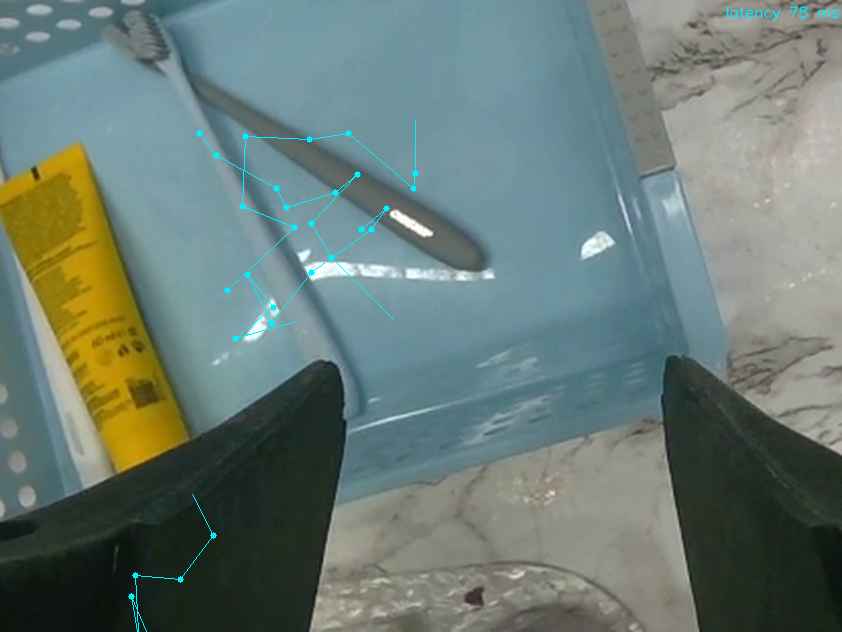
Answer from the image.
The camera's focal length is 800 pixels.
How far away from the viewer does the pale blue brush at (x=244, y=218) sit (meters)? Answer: 0.32
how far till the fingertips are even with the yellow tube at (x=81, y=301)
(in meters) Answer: 0.12
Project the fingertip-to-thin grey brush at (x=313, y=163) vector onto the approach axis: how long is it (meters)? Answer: 0.16
